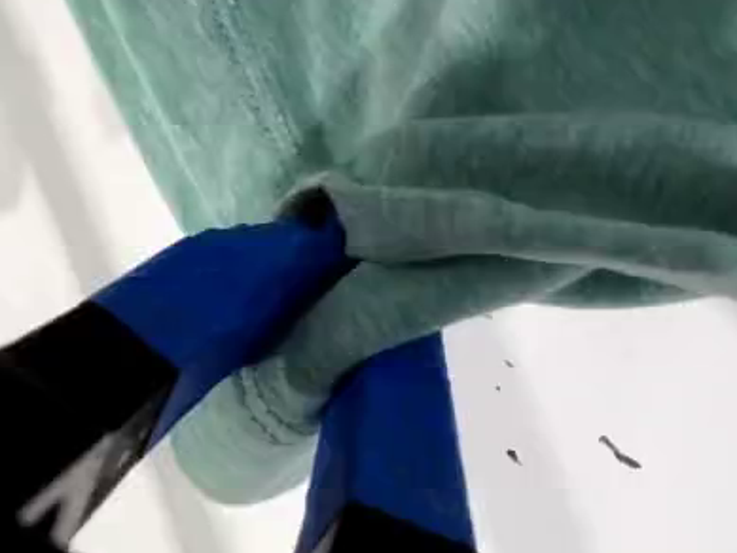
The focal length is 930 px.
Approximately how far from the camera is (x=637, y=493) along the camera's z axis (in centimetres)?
22.6

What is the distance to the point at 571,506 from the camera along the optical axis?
0.24 m

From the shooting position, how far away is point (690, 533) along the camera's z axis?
0.22m

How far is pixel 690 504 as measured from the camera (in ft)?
0.71

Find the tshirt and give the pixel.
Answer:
[611, 40]

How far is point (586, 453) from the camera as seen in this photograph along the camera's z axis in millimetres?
229

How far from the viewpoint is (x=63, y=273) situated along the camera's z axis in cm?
32.1

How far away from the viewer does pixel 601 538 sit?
0.24 meters

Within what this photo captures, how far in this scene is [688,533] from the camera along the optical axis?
0.725ft
